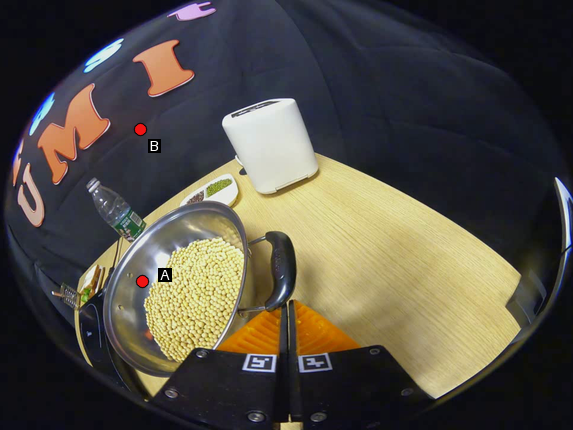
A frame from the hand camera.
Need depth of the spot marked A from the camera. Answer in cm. 24.7cm
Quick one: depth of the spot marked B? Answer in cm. 43.7cm
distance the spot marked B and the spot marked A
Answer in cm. 54.8cm
